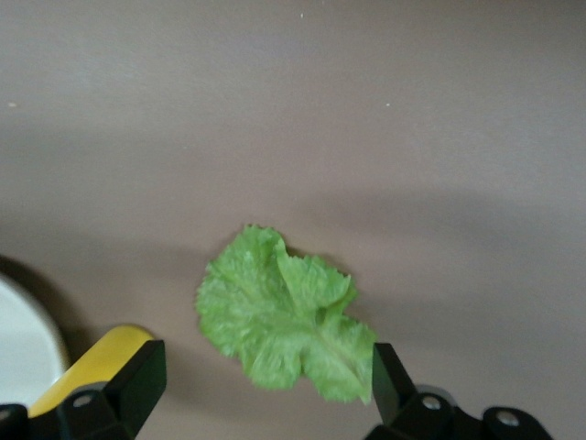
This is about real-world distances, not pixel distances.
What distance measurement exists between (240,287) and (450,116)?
19.6 centimetres

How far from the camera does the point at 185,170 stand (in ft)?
0.859

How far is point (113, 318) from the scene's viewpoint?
0.950 ft

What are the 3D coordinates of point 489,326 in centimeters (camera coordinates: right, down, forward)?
(15.5, 8.4, 28.2)

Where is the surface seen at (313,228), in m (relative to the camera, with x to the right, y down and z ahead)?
(0.014, 0.005, 0.268)

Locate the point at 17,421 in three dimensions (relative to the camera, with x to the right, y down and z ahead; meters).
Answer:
(-0.076, 0.055, 0.097)

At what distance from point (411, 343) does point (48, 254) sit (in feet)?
0.985

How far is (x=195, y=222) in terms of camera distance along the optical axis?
27.0 centimetres

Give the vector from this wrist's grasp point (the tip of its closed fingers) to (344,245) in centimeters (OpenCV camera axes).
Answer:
(4.8, -4.2, 10.7)

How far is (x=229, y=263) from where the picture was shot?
0.857ft

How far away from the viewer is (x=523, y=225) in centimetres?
26.3

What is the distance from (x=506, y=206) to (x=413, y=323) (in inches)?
4.46

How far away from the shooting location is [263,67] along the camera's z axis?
244mm

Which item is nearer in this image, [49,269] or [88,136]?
[88,136]

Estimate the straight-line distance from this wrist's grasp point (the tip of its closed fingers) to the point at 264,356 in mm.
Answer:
115

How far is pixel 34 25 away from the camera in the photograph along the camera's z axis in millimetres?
243

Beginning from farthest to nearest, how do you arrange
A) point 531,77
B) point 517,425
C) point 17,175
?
point 17,175 → point 531,77 → point 517,425

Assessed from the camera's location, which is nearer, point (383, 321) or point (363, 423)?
point (383, 321)

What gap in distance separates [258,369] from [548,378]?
0.784 feet

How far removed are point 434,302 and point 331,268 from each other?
91mm

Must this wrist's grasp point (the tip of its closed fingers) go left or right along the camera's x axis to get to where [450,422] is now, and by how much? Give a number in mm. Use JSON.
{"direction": "right", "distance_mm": 54}

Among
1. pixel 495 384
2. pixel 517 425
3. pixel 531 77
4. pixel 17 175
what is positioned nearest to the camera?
pixel 517 425

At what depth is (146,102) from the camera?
0.252 meters

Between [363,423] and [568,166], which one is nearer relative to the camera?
[568,166]

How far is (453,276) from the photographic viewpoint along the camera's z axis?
27.3 cm

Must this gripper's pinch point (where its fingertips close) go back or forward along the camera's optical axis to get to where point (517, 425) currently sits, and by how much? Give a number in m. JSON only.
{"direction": "back", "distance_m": 0.072}

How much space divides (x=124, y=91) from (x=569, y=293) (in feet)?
1.207
